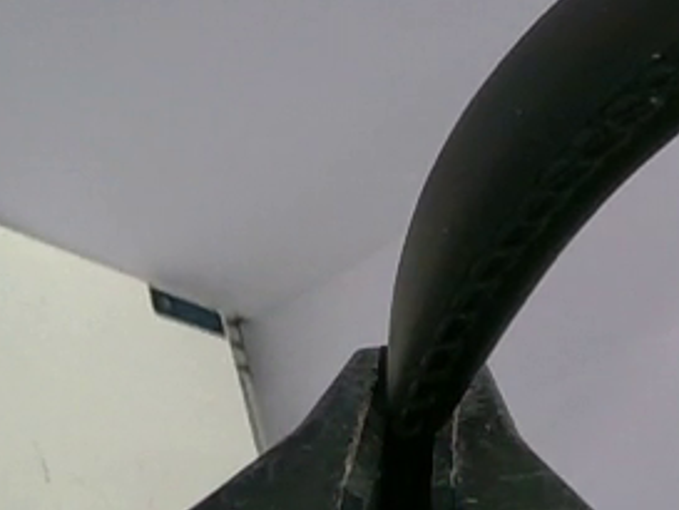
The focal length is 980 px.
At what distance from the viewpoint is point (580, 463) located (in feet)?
2.993

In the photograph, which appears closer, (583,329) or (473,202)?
(473,202)

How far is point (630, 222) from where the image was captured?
960 millimetres

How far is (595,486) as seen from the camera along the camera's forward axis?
2.946 feet

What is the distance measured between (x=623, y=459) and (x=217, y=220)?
0.442 metres

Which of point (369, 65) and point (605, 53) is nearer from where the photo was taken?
point (605, 53)

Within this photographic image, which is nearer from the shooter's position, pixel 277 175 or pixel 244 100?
pixel 244 100

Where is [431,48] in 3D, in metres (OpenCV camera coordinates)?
(0.078, -0.171, 0.808)

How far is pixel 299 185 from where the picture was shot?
0.920 metres

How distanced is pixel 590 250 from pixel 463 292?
91.0 cm

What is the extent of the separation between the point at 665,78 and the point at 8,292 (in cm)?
82.8

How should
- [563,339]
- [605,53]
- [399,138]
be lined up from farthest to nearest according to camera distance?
[563,339]
[399,138]
[605,53]

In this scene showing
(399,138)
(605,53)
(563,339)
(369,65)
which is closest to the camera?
(605,53)

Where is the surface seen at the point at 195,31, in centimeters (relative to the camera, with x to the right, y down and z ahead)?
(-10.4, -16.5, 73.9)

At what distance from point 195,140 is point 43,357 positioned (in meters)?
0.221

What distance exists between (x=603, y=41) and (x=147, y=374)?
0.893 meters

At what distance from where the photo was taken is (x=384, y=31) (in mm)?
780

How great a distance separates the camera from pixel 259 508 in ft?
0.289

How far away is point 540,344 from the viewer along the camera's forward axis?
976 millimetres

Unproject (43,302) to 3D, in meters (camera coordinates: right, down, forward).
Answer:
(-0.254, 0.041, 0.885)

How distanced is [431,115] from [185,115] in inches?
8.62

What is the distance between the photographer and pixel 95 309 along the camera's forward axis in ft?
3.082

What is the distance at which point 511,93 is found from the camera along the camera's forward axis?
10.2cm
